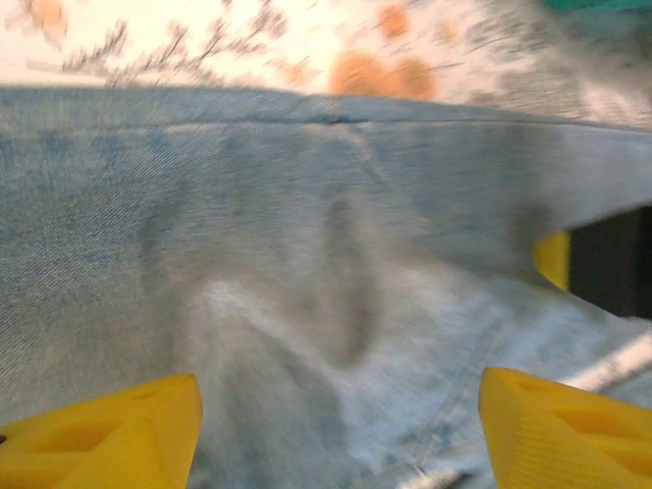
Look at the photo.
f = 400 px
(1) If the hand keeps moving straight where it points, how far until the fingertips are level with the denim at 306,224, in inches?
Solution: 4.7
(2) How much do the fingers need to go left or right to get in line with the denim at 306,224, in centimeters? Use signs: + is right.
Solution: -1.4
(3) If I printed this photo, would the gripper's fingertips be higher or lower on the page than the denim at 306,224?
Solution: lower
